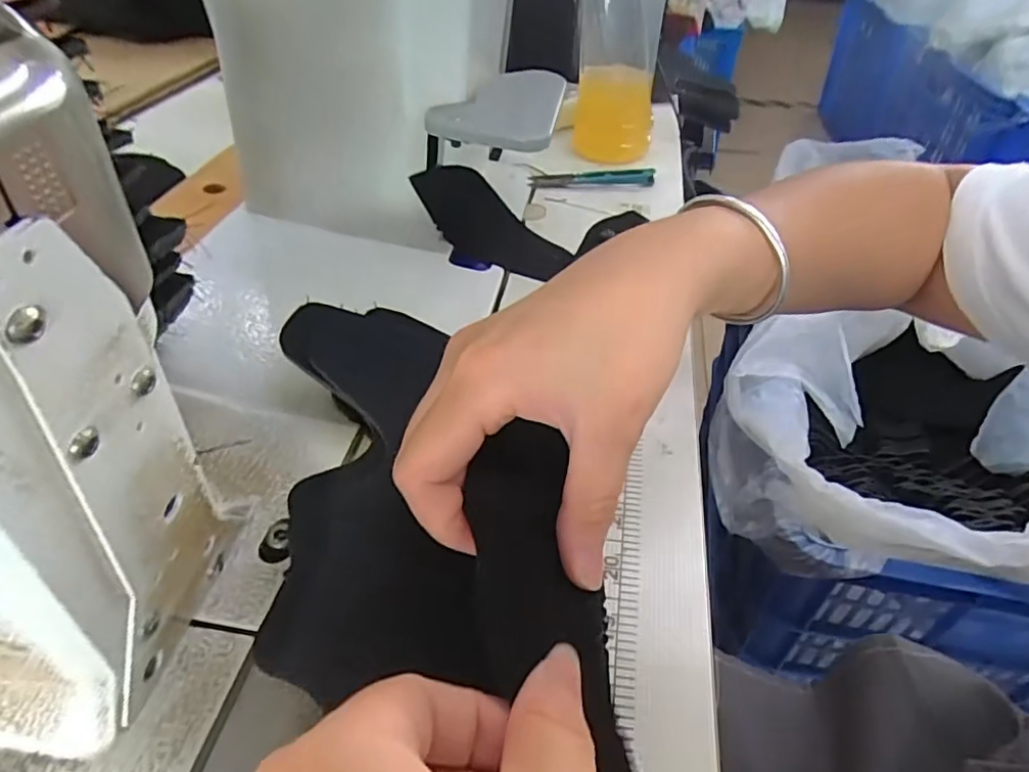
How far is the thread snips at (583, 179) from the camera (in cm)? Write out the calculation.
Opposite edges: (528, 179), (654, 177)
True size ≈ 10.1 cm
Apparent size = √((654 - 528)² + (179 - 177)²) = 126 px
Focal length ≈ 600 px
Depth = focal length × true size / apparent size = 600 × 10.1 / 126 = 48.1 cm
